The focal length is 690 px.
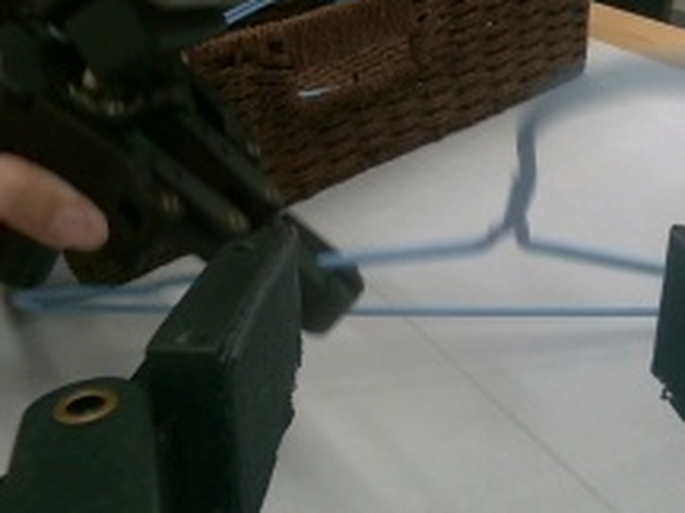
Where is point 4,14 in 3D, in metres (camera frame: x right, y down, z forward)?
(-0.244, -0.177, 0.526)

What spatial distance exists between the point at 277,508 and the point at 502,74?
315mm

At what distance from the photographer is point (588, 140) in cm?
42.8

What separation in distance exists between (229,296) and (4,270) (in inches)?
9.03

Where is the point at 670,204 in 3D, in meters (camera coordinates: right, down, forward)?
(0.183, -0.029, 0.366)

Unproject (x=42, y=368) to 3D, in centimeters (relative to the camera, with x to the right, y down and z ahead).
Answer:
(-14.8, 5.6, 36.2)

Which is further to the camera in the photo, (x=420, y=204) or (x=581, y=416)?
(x=420, y=204)

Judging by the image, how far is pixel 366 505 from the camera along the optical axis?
26.8cm

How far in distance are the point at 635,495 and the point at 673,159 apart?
0.229m

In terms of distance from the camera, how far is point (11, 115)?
0.769ft

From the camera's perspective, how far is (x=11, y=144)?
0.786 ft

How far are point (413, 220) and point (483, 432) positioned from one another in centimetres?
15.1

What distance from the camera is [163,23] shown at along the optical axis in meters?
0.223

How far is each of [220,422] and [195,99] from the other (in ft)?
0.687

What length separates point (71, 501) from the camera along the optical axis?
0.060m

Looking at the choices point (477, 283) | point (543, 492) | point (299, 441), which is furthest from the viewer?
point (477, 283)

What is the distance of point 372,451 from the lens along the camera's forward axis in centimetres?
28.7

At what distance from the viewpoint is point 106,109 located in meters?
0.238

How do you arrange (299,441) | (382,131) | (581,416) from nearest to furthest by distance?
(581,416) → (299,441) → (382,131)

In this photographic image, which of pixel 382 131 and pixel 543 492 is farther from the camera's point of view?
pixel 382 131

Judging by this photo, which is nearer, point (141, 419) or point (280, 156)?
point (141, 419)

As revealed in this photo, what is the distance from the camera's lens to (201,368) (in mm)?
74

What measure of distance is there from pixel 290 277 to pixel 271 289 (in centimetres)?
1.1
